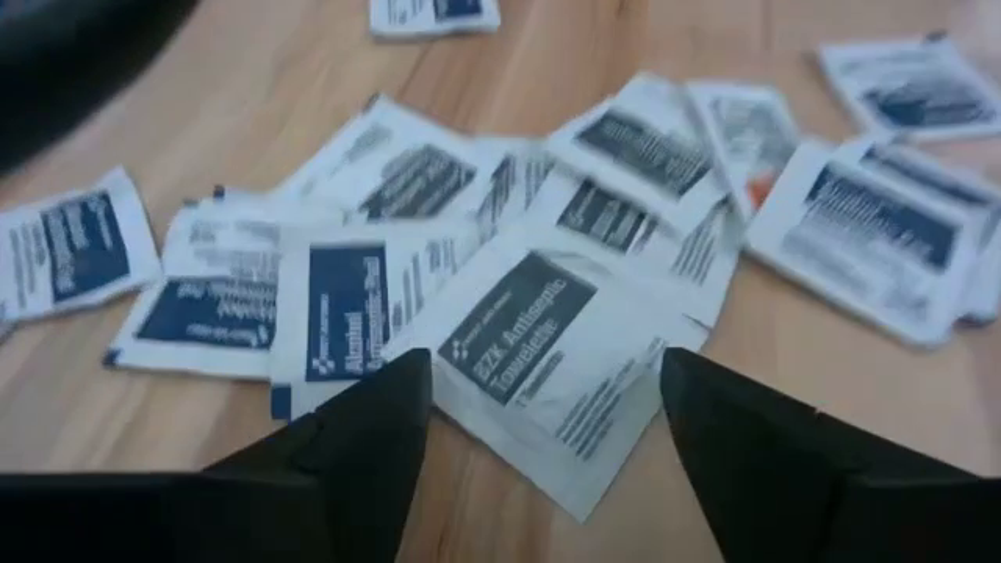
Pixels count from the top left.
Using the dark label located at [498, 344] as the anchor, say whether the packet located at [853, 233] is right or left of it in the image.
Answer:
right
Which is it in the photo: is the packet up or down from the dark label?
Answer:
up
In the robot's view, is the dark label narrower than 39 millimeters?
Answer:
yes
